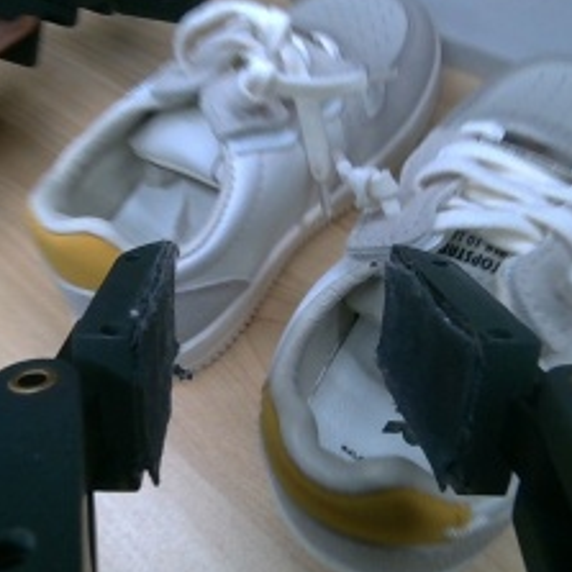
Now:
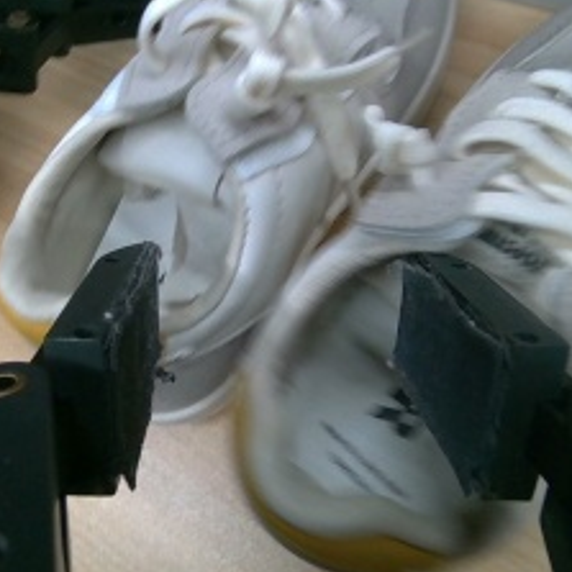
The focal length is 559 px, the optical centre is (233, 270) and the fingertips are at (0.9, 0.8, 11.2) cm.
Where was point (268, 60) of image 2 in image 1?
[263, 64]
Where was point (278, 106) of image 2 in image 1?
[269, 104]
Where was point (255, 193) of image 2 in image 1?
[241, 167]
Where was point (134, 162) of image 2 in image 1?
[157, 147]
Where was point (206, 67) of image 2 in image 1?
[221, 73]
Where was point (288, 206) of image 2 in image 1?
[268, 185]
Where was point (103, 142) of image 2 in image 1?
[136, 128]
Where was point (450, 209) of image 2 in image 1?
[416, 227]
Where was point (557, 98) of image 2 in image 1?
[483, 141]
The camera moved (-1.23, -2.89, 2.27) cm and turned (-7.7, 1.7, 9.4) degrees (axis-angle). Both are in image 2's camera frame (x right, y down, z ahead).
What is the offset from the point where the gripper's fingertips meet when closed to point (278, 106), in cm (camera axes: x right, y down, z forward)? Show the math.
Match in image 1: (269, 104)
Lens distortion: small
Without the rotation = (269, 104) rotated by (7.7, -1.7, -9.4) degrees = (219, 16)
Shift in y = 16 - 106 = -90 px
Pixels from centre = 16 - 270 = -254 px
Depth = (focal length × move down - pixels from centre × move ahead) / shift = (559 × (-2.89) - (-254) × 2.27) / (-90) = (-1615.51 - (-576.58)) / (-90) = -1038.93 / (-90) = 11.5 cm
Right of the camera = (x - centre x) × depth / focal length = (278 - 233) × 11.5 / 559 = 0.9 cm
Down from the camera = (y - centre y) × depth / focal length = (106 - 270) × 11.5 / 559 = -3.4 cm
From the fingertips = (right, down, depth) - fingertips = (0.9, -3.4, 11.5) - (0.9, 0.8, 11.2) = (0.0, -4.2, 0.3) cm
Between the fingers? no
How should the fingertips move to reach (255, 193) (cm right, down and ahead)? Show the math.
Match in image 1: (241, 167)
Lens distortion: small
Without the rotation = (241, 167) rotated by (7.7, -1.7, -9.4) degrees = (201, 89)
Shift in y = 89 - 193 = -104 px
Pixels from centre = 89 - 270 = -181 px
Depth = (focal length × move down - pixels from centre × move ahead) / shift = (559 × (-2.89) - (-181) × 2.27) / (-104) = (-1615.51 - (-410.87)) / (-104) = -1204.64 / (-104) = 11.6 cm
Right of the camera = (x - centre x) × depth / focal length = (255 - 233) × 11.6 / 559 = 0.5 cm
Down from the camera = (y - centre y) × depth / focal length = (193 - 270) × 11.6 / 559 = -1.6 cm
From the fingertips = (right, down, depth) - fingertips = (0.5, -1.6, 11.6) - (0.9, 0.8, 11.2) = (-0.4, -2.4, 0.4) cm
Between the fingers? no
